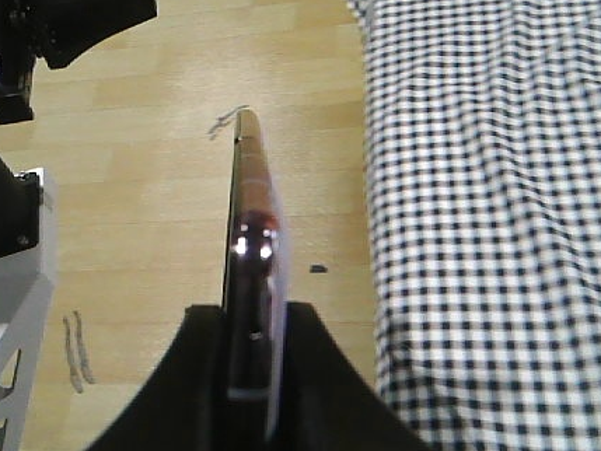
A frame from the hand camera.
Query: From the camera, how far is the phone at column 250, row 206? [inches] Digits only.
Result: 4.4
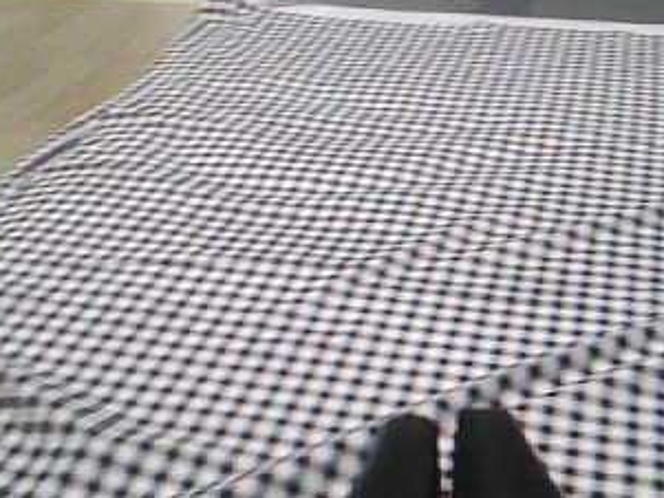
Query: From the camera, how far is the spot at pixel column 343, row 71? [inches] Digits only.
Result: 58.1
